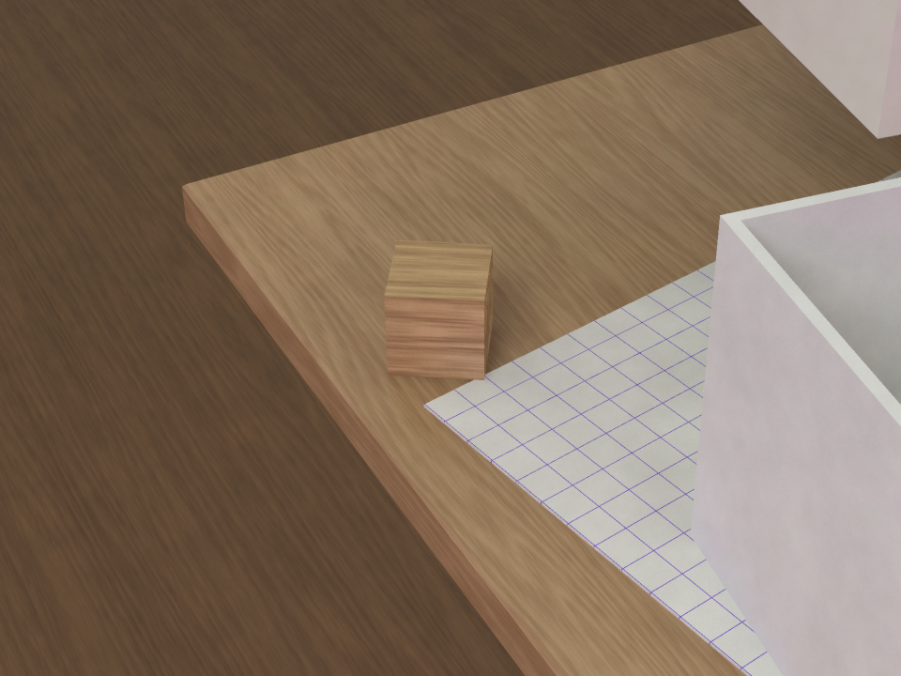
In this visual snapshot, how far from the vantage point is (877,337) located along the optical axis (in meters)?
0.754

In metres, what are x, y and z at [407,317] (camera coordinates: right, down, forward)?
(-0.021, -0.010, 0.867)

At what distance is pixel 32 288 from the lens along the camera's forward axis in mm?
2109

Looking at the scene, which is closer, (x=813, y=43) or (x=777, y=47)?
(x=813, y=43)

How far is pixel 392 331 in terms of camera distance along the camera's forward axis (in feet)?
2.866

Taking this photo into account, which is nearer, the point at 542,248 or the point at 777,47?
the point at 542,248

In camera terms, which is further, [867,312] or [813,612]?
[867,312]

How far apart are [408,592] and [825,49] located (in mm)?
1016

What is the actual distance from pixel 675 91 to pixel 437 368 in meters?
0.322

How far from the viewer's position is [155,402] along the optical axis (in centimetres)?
193.6

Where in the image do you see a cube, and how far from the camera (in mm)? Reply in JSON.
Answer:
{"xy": [439, 310], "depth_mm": 863}

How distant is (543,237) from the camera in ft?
3.244

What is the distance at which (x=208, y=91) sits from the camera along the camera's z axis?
8.135 ft

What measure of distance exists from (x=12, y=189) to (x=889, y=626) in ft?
5.992

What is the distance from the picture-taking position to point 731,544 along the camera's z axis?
2.468ft

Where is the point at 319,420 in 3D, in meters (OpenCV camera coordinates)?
(-0.140, 0.088, 1.909)

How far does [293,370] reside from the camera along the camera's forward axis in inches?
77.87

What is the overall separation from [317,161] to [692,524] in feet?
1.222
